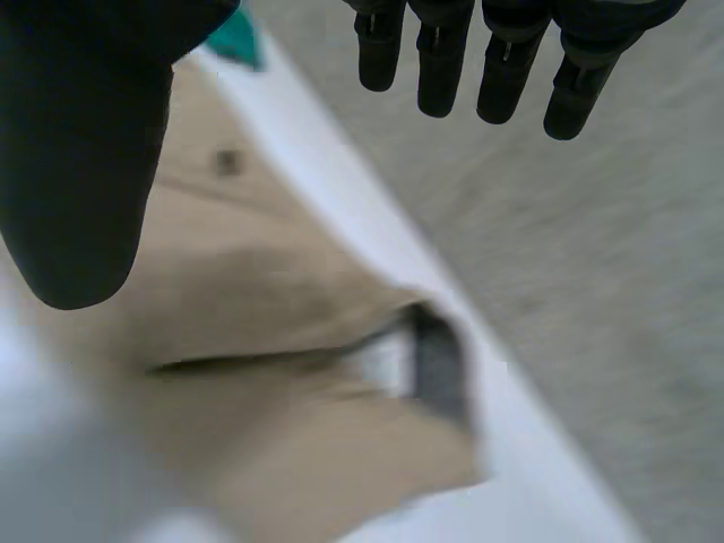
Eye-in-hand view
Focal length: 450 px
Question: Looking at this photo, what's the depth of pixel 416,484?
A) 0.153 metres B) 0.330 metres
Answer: B)

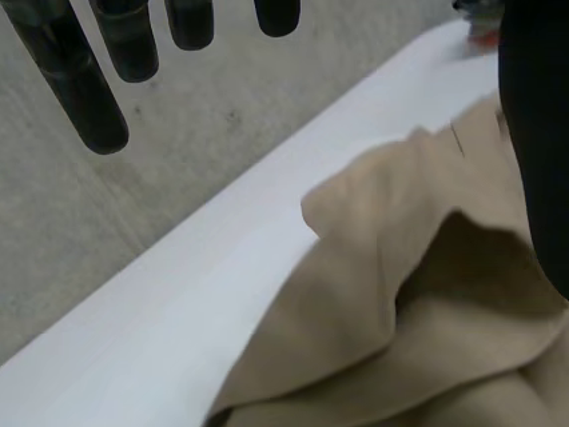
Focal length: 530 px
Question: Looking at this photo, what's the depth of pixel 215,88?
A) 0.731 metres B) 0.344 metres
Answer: A)

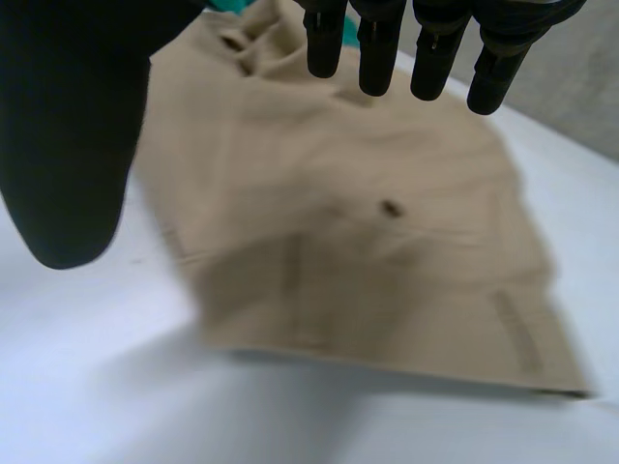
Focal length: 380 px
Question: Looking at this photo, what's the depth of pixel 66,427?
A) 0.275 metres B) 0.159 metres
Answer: B)

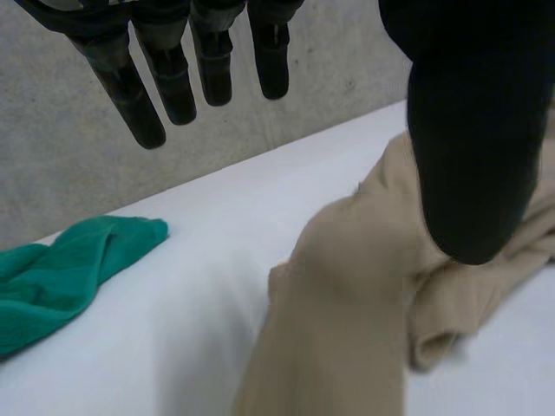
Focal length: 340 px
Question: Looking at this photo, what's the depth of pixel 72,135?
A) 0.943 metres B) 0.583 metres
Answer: B)

